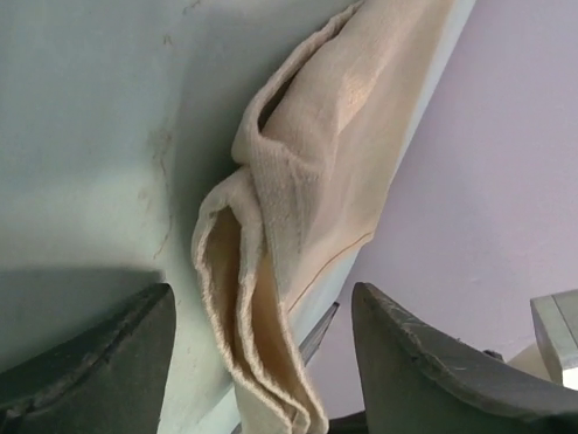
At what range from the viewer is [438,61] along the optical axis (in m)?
0.561

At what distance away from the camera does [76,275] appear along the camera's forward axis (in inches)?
4.11

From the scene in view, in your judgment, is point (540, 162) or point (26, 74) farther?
point (540, 162)

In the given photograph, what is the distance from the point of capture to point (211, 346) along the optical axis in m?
0.232

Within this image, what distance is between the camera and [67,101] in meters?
0.080

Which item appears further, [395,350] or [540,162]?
[540,162]

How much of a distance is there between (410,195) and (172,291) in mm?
624

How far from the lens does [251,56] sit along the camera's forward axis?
13.5 cm

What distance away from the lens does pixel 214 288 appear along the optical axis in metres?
0.147

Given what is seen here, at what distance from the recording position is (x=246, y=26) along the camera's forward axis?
0.410 feet

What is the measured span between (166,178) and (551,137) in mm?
656

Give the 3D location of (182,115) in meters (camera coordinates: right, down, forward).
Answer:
(-0.025, -0.023, 0.115)

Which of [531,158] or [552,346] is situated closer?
[552,346]

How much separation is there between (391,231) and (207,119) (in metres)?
0.645

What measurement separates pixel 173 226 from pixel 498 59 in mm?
639

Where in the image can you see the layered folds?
(266, 302)

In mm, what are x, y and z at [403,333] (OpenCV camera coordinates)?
(23, 24, 102)

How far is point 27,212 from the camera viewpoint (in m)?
0.082
